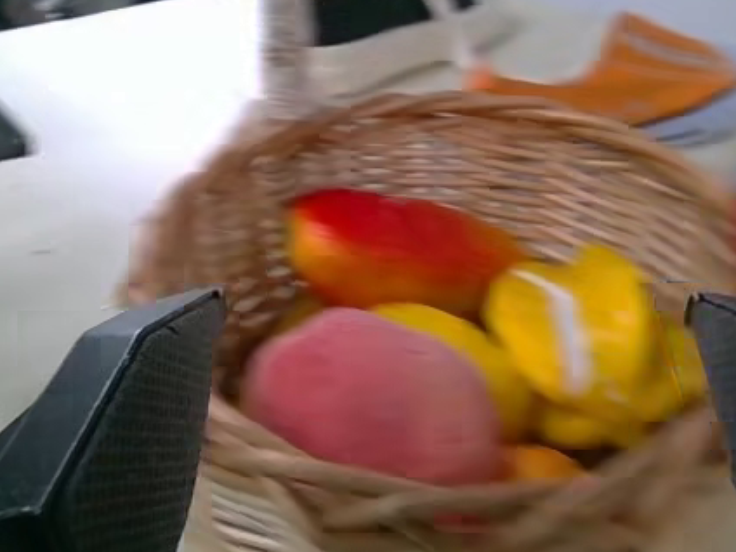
| which nearer pixel <462, 299> or pixel <703, 210> | pixel <703, 210> |
| which nearer pixel <417, 162> or pixel <507, 334> | pixel <507, 334> |
| depth to pixel <365, 238> (inches) | 10.2 |
| range to pixel <269, 256> (inches) | 10.3 |
